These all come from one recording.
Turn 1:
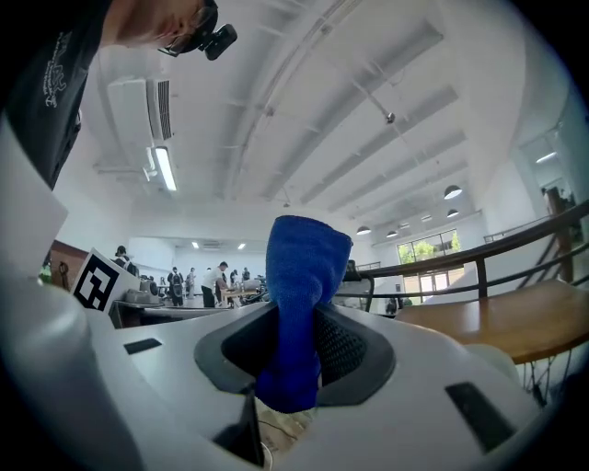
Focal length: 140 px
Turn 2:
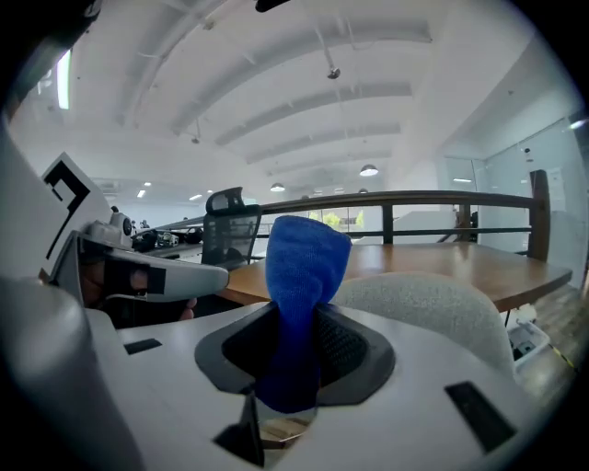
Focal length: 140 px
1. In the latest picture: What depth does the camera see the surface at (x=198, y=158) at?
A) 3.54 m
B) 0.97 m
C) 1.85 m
A
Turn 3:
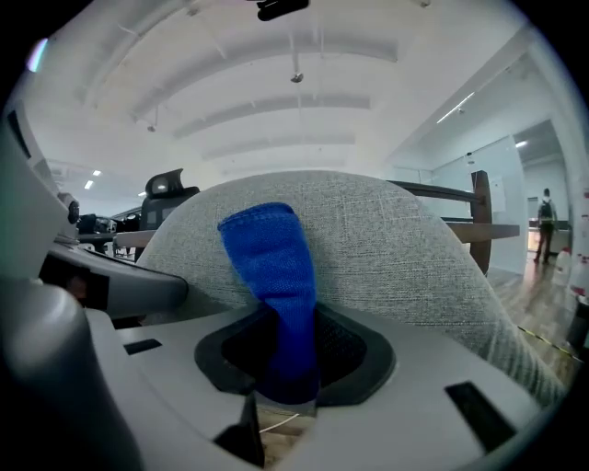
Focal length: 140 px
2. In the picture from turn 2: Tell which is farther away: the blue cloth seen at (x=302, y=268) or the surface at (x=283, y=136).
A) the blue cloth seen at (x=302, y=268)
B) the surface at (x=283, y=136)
B
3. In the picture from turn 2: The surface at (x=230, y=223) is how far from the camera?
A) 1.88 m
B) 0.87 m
B
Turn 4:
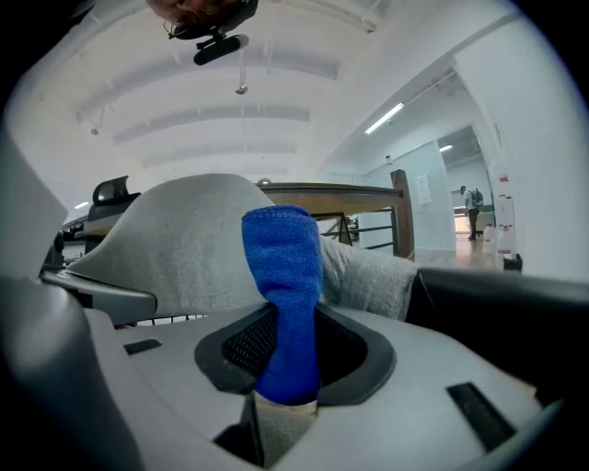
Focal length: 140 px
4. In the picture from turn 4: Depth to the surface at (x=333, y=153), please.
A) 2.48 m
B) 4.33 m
A
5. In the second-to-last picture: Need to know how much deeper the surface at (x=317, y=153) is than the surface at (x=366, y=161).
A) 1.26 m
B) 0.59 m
A
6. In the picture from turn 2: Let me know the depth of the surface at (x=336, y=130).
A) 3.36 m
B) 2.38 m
A
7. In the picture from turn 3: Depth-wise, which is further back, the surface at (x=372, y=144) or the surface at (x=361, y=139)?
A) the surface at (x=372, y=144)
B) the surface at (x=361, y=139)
B
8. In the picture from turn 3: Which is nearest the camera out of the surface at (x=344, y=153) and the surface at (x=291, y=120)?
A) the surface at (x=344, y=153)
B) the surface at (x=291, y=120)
B
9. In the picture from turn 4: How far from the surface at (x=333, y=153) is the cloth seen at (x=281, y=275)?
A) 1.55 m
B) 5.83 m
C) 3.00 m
C
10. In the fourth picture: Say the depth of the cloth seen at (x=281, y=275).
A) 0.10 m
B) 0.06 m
A
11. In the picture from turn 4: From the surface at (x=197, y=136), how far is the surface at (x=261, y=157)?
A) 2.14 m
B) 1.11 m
A
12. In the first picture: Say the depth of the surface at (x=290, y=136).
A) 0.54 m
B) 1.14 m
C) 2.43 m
C
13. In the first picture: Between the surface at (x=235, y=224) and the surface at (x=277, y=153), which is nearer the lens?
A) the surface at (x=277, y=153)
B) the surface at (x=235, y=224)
A
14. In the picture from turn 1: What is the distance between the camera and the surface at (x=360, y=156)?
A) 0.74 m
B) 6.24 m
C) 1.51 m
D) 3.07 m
D
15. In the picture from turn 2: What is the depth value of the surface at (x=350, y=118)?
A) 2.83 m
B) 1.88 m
A
